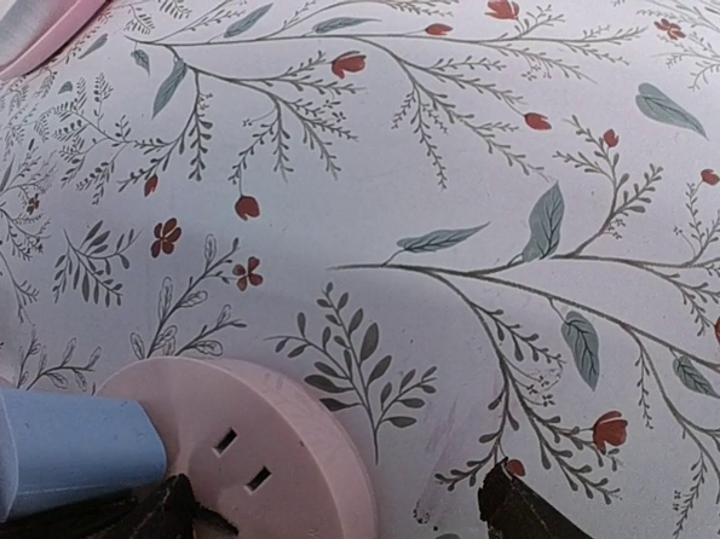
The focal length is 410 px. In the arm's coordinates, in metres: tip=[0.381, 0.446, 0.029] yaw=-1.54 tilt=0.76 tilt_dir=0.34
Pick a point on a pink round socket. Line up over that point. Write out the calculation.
Pink round socket: at (266, 458)
Going straight down, the gripper lands at: (340, 498)
Error right in the picture: about -0.016 m
Error up in the picture: about 0.011 m
Picture right, in the arm's axes = (cos(yaw), sin(yaw)) = (cos(-1.54), sin(-1.54)) = (0.031, -1.000)
Picture up, in the arm's axes = (-sin(yaw), cos(yaw)) = (1.000, 0.031)
Move = error right * picture right + error up * picture up = -0.016 * (0.031, -1.000) + 0.011 * (1.000, 0.031) = (0.011, 0.016) m
Goal = tip + move = (0.381, 0.446) + (0.011, 0.016) = (0.392, 0.462) m
Distance to move = sqrt(0.011^2 + 0.016^2) = 0.019 m
Lined up already (within 0.02 m)? 0.019 < 0.02, so yes
